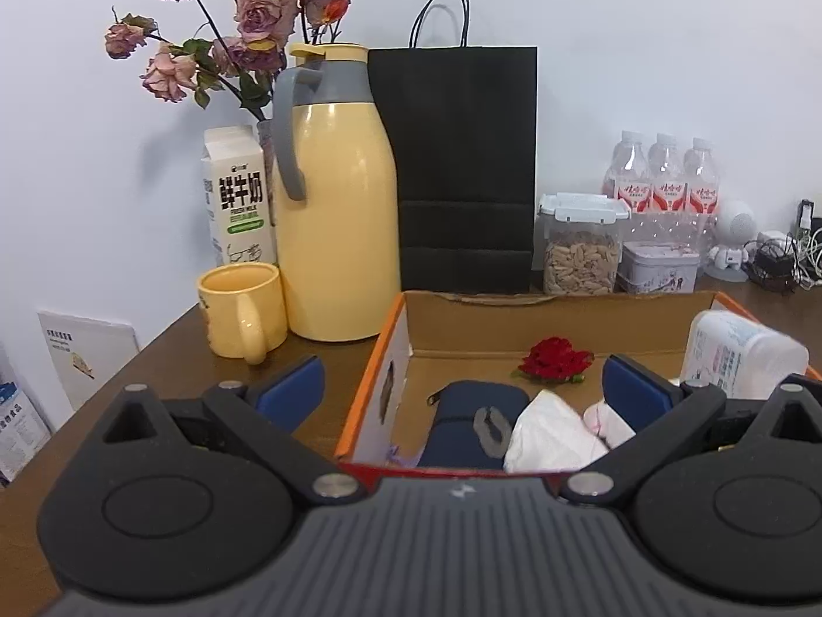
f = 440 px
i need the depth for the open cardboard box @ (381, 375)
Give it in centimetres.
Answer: 29.2 centimetres
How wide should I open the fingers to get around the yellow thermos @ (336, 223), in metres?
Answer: 0.131 metres
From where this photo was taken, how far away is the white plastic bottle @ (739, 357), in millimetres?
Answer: 212 millimetres
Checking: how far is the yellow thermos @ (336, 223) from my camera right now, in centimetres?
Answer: 41.8 centimetres
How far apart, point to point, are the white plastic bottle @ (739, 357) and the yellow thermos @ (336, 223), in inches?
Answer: 14.3 inches
